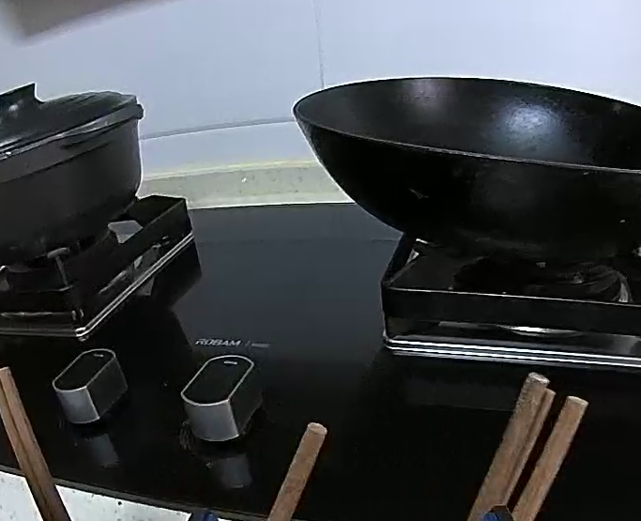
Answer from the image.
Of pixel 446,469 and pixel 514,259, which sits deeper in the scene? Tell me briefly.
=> I think pixel 514,259.
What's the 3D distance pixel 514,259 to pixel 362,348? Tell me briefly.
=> My estimate is 124 mm.
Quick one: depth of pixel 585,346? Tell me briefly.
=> 342 mm or so.
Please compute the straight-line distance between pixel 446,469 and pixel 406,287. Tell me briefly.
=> I'd say 127 mm.
